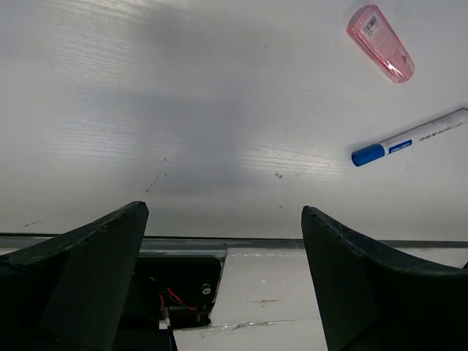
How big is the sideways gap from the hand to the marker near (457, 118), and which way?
Right: 25 cm.

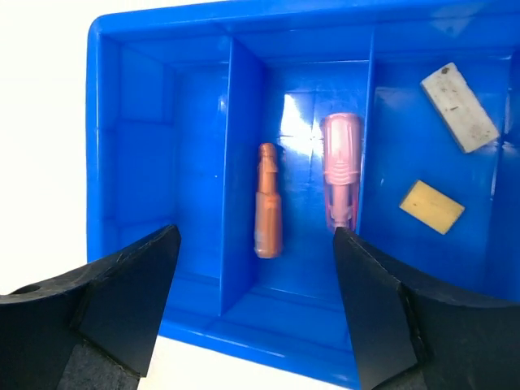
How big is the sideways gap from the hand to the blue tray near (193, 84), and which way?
Left: 6 cm.

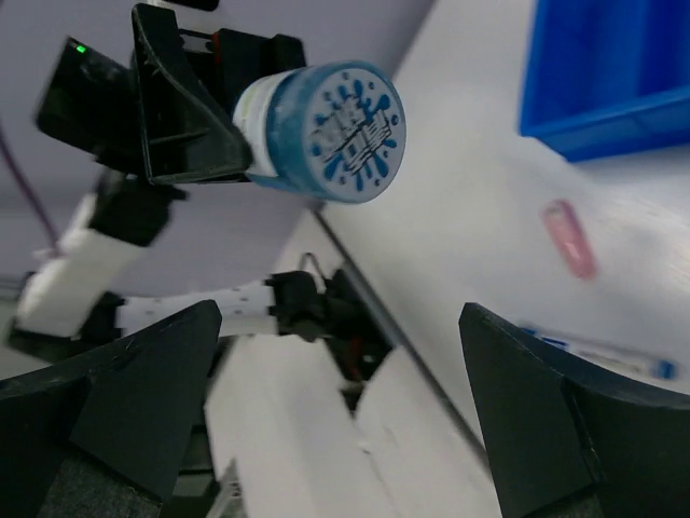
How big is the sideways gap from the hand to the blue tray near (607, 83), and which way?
Right: 26 cm.

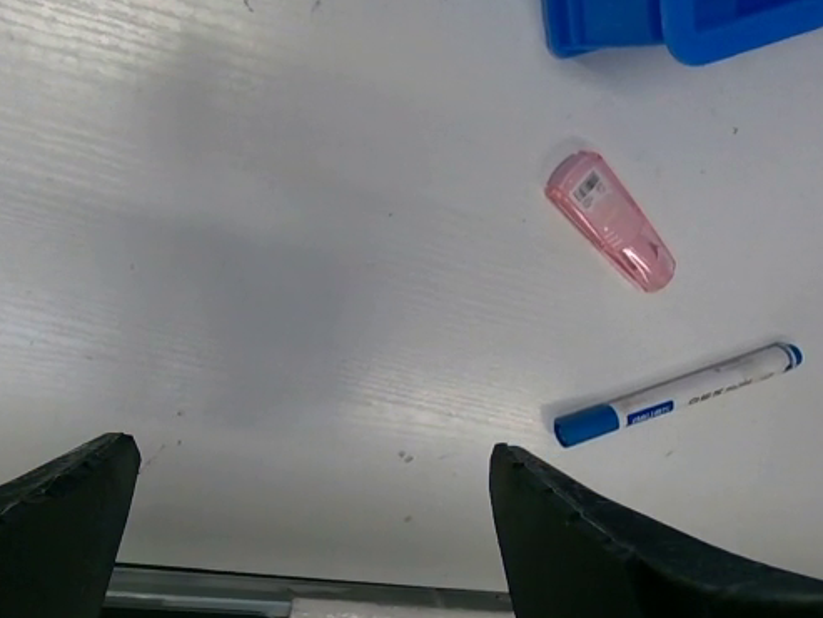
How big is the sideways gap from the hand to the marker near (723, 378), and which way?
Right: 22 cm.

